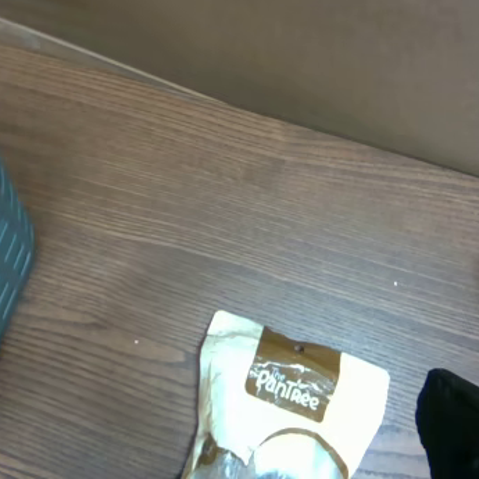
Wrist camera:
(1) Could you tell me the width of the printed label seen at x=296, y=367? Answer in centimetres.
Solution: Around 6.9 cm
